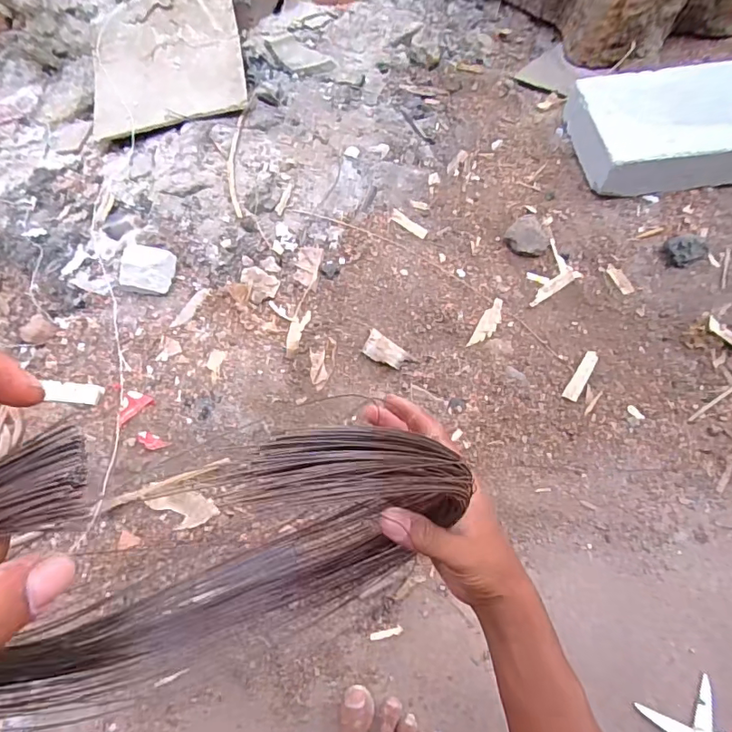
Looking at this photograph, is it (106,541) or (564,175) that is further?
(564,175)

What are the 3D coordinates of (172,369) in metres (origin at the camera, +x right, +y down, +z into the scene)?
(-0.265, 0.004, 0.696)

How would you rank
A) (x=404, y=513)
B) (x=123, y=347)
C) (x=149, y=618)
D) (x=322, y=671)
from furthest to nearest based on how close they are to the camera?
(x=123, y=347)
(x=322, y=671)
(x=149, y=618)
(x=404, y=513)

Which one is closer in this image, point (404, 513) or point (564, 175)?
point (404, 513)

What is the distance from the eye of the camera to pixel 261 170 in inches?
32.29

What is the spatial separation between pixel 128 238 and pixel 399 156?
1.444 feet

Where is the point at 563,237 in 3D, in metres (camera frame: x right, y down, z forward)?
(0.294, -0.191, 0.757)

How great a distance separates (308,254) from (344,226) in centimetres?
7.5

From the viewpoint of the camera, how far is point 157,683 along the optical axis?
56.6cm

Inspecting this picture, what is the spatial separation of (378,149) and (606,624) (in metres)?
0.740

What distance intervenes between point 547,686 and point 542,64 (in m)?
0.948

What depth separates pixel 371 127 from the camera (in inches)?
33.41

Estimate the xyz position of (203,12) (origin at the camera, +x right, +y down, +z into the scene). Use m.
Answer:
(-0.294, -0.640, 0.918)

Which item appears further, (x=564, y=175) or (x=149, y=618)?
(x=564, y=175)

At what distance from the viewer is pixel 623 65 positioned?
0.846 m

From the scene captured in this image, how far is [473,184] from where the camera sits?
79.8 centimetres

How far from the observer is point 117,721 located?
55.3 centimetres

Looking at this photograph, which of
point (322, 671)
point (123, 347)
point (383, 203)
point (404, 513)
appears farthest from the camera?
point (383, 203)

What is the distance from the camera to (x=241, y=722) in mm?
548

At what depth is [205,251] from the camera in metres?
0.760

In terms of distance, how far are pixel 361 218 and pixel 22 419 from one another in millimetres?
548

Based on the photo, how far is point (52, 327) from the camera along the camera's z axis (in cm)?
73.0

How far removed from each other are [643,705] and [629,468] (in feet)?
0.845
